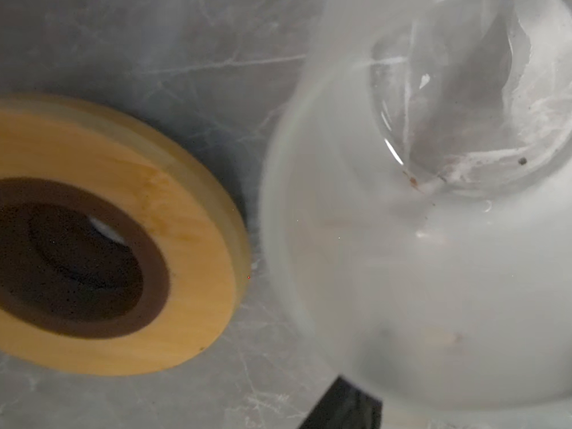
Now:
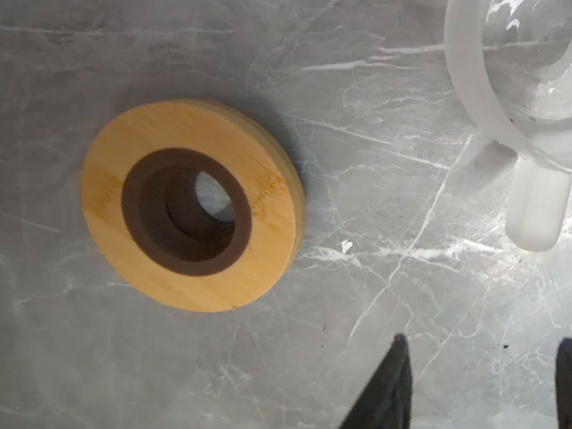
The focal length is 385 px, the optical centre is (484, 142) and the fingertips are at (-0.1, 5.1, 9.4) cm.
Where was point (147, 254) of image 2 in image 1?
[56, 332]
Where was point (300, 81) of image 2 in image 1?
[128, 14]
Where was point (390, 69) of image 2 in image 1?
out of view
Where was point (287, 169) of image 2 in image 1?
[161, 152]
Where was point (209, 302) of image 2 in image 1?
[170, 355]
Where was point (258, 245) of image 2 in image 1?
[182, 267]
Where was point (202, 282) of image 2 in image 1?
[144, 337]
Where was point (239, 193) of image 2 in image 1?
[113, 212]
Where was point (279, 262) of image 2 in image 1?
[223, 276]
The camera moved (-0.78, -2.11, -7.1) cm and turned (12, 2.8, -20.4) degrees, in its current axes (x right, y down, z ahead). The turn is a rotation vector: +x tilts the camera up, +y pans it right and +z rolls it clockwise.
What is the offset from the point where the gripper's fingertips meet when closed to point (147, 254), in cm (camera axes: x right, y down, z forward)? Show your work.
Same point in image 1: (56, 332)
Lens distortion: small
Corrected for the turn = (56, 332) rotated by (-12, -2.8, 20.4) degrees = (-95, 257)
Shift in x = -95 - 147 = -242 px
Pixels from centre = -95 - 484 = -579 px
Depth = (focal length * move right - pixels from centre * move ahead) / shift = (385 * (-0.78) - (-579) * (-7.1)) / (-242) = (-300.3 - 4110.9) / (-242) = -4411.2 / (-242) = 18.2 cm
Right of the camera: about -15.9 cm
Down from the camera: about 5.0 cm
From the fingertips = (right, down, depth) - fingertips = (-15.9, 5.0, 18.2) - (-0.1, 5.1, 9.4) = (-15.8, -0.1, 8.8) cm
Would the fingertips close on that exact spot? no
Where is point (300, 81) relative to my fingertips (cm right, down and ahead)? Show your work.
Same point in image 1: (128, 14)
Lens distortion: small
Corrected for the turn = (128, 14) rotated by (-12, -2.8, 20.4) degrees = (174, -19)
Shift in x = 174 - 300 = -126 px
Pixels from centre = 174 - 484 = -310 px
Depth = (focal length * move right - pixels from centre * move ahead) / shift = (385 * (-0.78) - (-310) * (-7.1)) / (-126) = (-300.3 - 2201) / (-126) = -2501.3 / (-126) = 19.9 cm
Right of the camera: about -9.5 cm
Down from the camera: about -2.9 cm
From the fingertips = (right, down, depth) - fingertips = (-9.5, -2.9, 19.9) - (-0.1, 5.1, 9.4) = (-9.4, -8.0, 10.5) cm
Would the fingertips close on that exact spot? no
